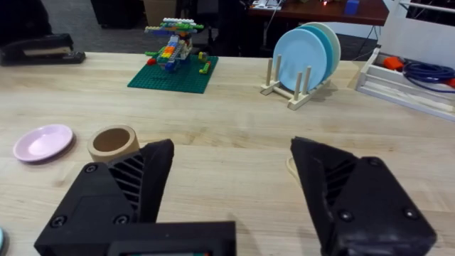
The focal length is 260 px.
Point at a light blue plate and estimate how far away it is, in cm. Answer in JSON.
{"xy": [299, 46], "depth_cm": 47.7}
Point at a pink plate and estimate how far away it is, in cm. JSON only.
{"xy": [46, 141], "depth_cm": 40.4}
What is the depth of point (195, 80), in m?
0.551
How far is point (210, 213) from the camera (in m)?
0.316
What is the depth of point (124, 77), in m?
0.561
